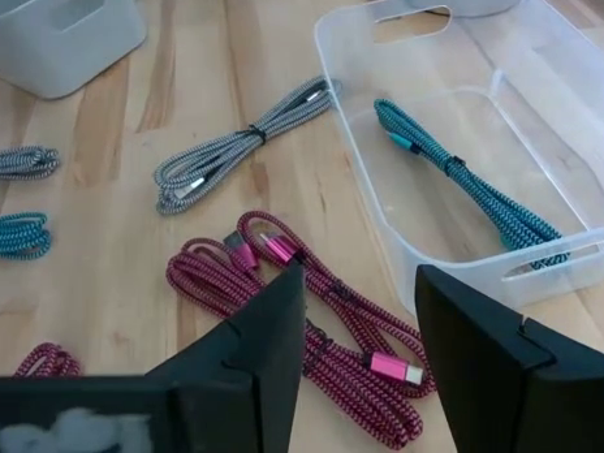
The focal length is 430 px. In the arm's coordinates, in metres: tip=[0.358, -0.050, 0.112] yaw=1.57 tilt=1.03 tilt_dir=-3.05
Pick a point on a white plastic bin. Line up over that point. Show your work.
White plastic bin: at (516, 93)
Where the gripper would land: (388, 403)
Offset right in the image ≈ 0.116 m
Offset up in the image ≈ 0.225 m
Image right, in the arm's axes = (cos(yaw), sin(yaw)) = (cos(1.57), sin(1.57)) = (0.001, 1.000)
Image up, in the arm's axes = (-sin(yaw), cos(yaw)) = (-1.000, 0.001)
Move = offset right × image right + offset up × image up = 0.116 × (0.001, 1.000) + 0.225 × (-1.000, 0.001) = (-0.225, 0.116) m
Target = tip + move = (0.358, -0.050) + (-0.225, 0.116) = (0.133, 0.066) m
Distance to move = √((-0.225)² + 0.116²) = 0.253 m
Lined up already (within 0.02 m)? 0.253 ≥ 0.02, so no
